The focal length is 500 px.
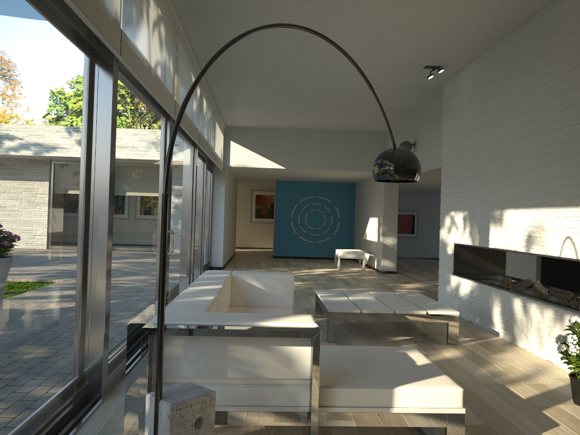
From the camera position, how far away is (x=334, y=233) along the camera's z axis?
46.8 feet

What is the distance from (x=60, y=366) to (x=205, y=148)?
16.8 ft

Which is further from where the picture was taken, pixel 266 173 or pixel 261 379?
pixel 266 173

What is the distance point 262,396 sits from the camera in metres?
2.27

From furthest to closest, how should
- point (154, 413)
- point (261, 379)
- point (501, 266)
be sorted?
point (501, 266)
point (261, 379)
point (154, 413)

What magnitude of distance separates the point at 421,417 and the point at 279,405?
0.65 metres

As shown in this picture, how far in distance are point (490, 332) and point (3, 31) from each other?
4993 millimetres

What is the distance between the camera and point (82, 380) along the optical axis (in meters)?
3.02

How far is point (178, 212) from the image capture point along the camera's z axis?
5.73 m

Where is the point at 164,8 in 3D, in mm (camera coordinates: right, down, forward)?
(-1083, -1751, 4337)

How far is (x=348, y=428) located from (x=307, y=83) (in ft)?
17.4

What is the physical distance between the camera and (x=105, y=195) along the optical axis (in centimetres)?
304

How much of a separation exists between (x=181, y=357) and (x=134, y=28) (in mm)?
2287

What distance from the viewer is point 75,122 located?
2815mm

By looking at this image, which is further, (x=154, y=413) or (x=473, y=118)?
(x=473, y=118)

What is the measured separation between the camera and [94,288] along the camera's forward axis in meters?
3.03

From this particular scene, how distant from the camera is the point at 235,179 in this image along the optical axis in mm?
14482

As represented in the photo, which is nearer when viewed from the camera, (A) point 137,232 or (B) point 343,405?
(B) point 343,405

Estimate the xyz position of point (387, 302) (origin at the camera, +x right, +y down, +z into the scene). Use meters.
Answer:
(0.99, 0.93, 5.13)

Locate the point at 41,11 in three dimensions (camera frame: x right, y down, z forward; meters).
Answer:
(-1.16, -0.93, 2.34)

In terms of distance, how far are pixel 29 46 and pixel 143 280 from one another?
2.32 meters

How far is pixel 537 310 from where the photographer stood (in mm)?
4384

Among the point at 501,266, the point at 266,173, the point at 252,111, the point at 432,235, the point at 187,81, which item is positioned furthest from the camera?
the point at 432,235
